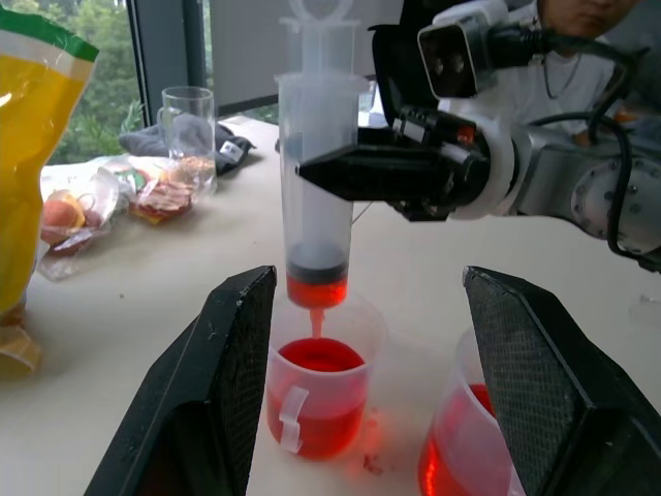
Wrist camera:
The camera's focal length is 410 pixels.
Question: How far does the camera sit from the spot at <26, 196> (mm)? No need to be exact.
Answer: 303 millimeters

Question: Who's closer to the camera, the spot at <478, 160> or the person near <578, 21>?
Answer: the spot at <478, 160>

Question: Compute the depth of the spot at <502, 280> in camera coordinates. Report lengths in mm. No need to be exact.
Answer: 87 millimeters

